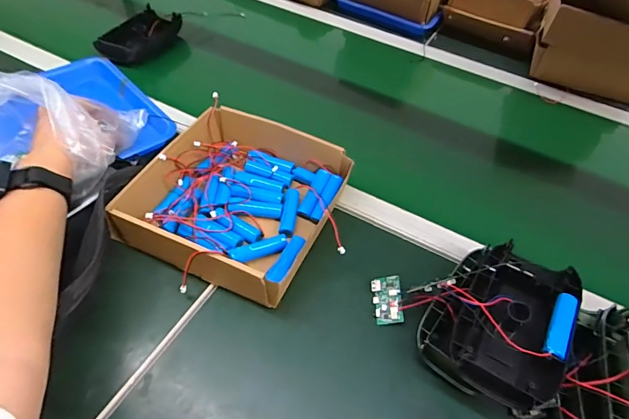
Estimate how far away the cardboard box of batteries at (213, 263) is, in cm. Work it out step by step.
Edge pixels: (148, 163), (316, 240)
Actual size ≈ 22.8 cm
Size in pixels = √((316 − 148)² + (240 − 163)²) = 185 px
Focal length ≈ 410 px
Depth = focal length × actual size ÷ size in pixels = 410 × 22.8 ÷ 185 = 50.5 cm
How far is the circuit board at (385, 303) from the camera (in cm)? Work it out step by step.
Edge pixels: (384, 276), (391, 324)
Actual size ≈ 5.5 cm
Size in pixels = √((391 − 384)² + (324 − 276)²) = 49 px
Depth = focal length × actual size ÷ size in pixels = 410 × 5.5 ÷ 49 = 46.0 cm
